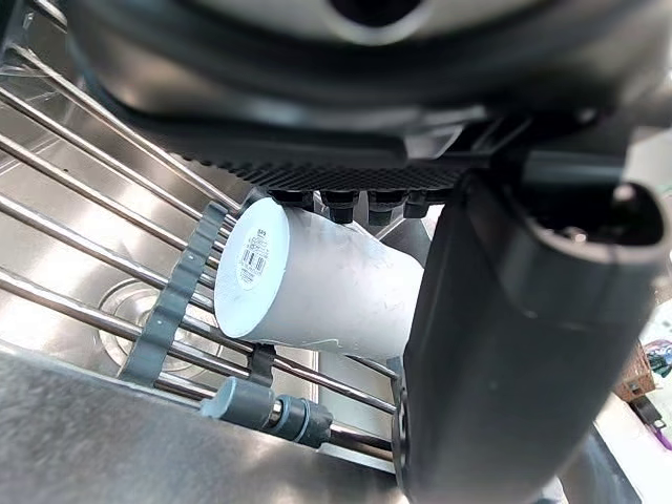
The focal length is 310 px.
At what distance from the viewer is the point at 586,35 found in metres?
0.038

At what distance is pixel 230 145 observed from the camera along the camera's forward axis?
0.053 m

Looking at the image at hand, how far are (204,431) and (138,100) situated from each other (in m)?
0.062

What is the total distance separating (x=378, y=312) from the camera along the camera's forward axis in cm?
14.4

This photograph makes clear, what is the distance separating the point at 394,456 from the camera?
0.258ft

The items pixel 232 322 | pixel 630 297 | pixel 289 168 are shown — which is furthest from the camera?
pixel 232 322

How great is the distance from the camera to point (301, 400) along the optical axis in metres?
0.112

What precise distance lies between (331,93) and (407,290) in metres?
0.118

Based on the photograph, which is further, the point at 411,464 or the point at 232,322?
the point at 232,322

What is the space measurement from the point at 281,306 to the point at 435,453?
0.254ft

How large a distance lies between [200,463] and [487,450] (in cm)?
5.4

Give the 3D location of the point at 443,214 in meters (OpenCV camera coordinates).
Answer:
(0.019, -0.011, 0.062)

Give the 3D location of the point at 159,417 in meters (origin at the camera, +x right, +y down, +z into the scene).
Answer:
(-0.037, 0.029, 0.062)

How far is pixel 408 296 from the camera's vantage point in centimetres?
15.3

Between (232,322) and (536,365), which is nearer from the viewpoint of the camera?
(536,365)

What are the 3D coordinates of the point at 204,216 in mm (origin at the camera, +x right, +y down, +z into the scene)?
(-102, -37, 224)

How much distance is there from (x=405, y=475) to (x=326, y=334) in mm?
74

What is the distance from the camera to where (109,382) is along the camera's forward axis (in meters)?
0.061

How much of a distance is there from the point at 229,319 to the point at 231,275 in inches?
0.86

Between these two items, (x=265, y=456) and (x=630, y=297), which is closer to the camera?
(x=630, y=297)

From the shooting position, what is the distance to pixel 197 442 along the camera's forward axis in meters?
0.064

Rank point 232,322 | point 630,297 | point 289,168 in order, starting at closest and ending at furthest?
1. point 630,297
2. point 289,168
3. point 232,322

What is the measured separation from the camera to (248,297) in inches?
5.29
